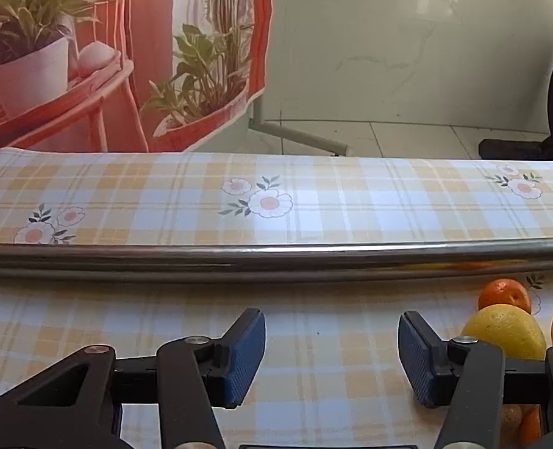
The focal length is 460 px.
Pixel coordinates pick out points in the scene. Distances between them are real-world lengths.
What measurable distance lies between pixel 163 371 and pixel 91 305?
0.807ft

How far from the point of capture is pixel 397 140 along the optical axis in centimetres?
142.4

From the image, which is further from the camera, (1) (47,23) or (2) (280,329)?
(1) (47,23)

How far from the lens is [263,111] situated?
4.644 ft

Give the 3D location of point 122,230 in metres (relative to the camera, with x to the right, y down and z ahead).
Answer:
(-0.130, 0.005, 0.369)

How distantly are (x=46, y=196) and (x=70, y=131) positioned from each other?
0.295 meters

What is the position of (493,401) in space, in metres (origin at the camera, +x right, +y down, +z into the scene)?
(0.039, 0.033, 0.072)

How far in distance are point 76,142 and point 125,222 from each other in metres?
0.376

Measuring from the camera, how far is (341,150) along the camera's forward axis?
1.349 m

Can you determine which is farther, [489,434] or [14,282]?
[14,282]

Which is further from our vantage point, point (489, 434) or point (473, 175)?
point (473, 175)

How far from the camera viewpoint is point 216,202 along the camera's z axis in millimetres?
401

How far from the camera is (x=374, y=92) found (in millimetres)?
1401

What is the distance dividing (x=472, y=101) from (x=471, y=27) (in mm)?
273

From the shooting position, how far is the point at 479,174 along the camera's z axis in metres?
0.448

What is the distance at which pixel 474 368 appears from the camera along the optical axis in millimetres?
86

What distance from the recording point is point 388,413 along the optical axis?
25.4cm

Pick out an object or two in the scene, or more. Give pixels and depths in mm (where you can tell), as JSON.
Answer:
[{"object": "checked tablecloth", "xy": [326, 379], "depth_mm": 272}, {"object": "long steel pole", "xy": [314, 261], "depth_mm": 317}, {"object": "small orange", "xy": [503, 295]}]
